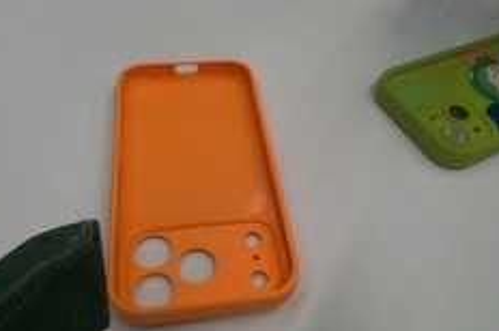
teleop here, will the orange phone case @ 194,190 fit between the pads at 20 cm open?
Yes

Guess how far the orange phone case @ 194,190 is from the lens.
Around 225 mm

